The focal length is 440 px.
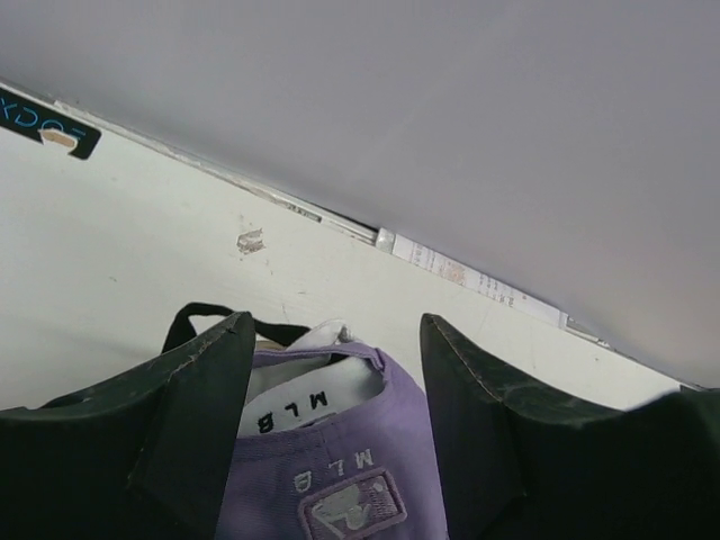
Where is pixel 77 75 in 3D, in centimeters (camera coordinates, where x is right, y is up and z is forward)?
(-23.5, 17.0, 37.3)

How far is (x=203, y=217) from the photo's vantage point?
40.7 centimetres

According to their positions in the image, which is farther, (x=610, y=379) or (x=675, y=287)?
(x=610, y=379)

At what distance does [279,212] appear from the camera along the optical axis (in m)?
0.45

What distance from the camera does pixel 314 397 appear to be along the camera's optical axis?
0.564 feet

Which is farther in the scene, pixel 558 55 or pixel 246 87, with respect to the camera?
pixel 246 87

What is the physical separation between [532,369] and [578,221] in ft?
0.68

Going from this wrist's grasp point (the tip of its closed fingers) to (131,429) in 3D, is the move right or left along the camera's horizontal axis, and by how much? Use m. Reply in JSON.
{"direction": "left", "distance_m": 0.030}

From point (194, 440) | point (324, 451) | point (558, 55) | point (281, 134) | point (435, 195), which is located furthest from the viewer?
point (435, 195)

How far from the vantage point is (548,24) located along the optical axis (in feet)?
0.90

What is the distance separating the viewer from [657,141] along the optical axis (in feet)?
1.11

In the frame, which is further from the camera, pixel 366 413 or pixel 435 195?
pixel 435 195

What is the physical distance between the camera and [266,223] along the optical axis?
0.44m

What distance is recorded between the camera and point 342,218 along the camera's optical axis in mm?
501

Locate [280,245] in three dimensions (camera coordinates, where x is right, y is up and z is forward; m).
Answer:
(-0.070, 0.028, 0.437)

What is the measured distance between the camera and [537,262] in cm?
52.7

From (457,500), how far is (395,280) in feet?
1.31

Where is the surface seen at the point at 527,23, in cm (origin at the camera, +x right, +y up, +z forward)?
(11.1, 15.9, 27.7)

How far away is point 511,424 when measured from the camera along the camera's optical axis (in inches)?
2.50

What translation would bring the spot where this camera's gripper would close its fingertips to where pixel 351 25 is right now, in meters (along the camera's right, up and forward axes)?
(0.005, 0.186, 0.148)

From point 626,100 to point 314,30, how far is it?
8.94 inches

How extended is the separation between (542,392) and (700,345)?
74.1 cm

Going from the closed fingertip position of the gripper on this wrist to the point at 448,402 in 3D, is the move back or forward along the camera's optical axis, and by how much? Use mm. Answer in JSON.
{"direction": "back", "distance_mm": 43}

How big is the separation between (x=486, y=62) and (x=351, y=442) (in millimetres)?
273

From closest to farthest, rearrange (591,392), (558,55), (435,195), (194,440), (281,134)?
(194,440), (558,55), (281,134), (435,195), (591,392)

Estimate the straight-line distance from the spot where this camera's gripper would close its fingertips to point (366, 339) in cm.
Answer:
30.6

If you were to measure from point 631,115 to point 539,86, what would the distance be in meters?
0.07
